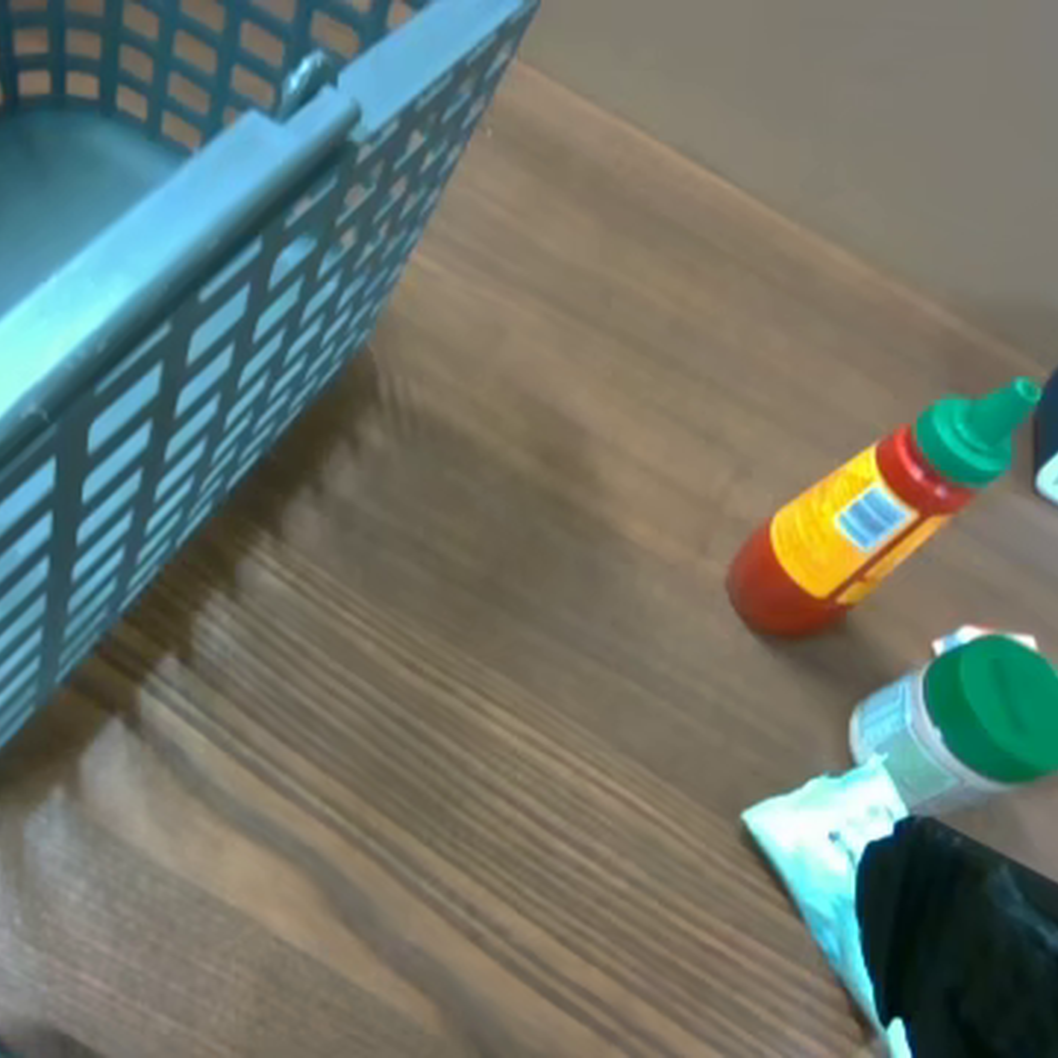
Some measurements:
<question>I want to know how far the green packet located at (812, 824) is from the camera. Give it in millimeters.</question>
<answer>It's roughly 433 mm from the lens.</answer>
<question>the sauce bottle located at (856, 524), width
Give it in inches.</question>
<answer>Approximately 2.0 in.</answer>
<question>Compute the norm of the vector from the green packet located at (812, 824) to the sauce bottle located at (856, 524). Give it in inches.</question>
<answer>About 5.5 in.</answer>
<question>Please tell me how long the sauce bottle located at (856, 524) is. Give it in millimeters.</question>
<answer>I'd say 176 mm.</answer>
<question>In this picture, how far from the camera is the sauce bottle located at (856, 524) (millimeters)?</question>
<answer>Its depth is about 438 mm.</answer>
